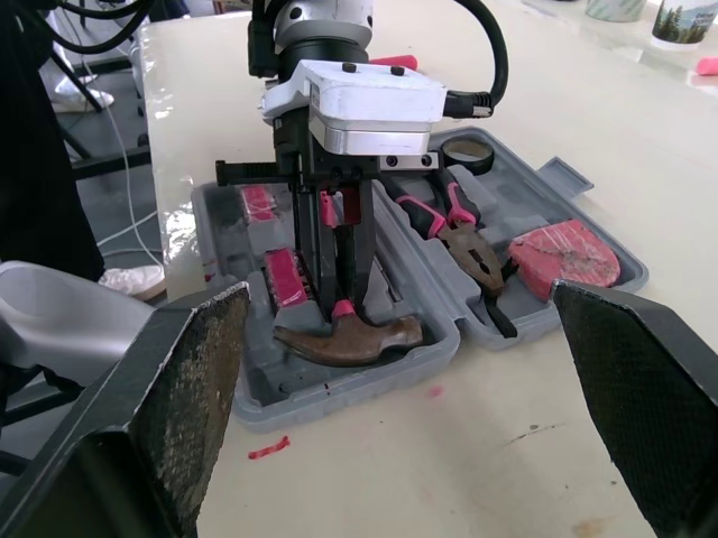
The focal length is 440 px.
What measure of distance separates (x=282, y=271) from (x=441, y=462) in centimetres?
13.9

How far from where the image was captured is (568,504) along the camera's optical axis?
19.1cm

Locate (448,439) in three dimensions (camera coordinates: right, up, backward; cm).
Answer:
(4.3, -8.5, -21.3)

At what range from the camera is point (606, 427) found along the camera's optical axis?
0.265ft

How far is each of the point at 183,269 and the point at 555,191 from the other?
26.7cm

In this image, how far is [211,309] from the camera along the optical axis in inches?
3.11

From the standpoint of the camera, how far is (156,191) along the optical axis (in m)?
0.366

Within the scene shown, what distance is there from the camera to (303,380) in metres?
0.226

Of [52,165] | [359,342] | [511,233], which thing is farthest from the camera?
[52,165]

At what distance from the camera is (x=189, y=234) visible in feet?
1.047

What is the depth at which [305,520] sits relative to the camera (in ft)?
0.620

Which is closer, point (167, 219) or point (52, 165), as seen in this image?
point (167, 219)

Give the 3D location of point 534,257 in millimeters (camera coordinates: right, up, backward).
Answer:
(108, 6, -271)

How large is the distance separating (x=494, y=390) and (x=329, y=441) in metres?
0.089

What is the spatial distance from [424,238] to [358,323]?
9.2 centimetres

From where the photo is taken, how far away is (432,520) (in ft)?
0.619

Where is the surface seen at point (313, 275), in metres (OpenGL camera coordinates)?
(-0.025, -0.004, -0.235)

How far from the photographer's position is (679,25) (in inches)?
20.47

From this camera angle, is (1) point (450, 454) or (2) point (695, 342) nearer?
(2) point (695, 342)

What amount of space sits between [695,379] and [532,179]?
293mm

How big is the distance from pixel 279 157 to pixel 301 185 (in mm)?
17

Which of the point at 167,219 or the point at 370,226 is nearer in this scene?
the point at 370,226

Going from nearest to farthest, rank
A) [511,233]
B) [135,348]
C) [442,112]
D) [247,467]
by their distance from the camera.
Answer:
[135,348] < [442,112] < [247,467] < [511,233]
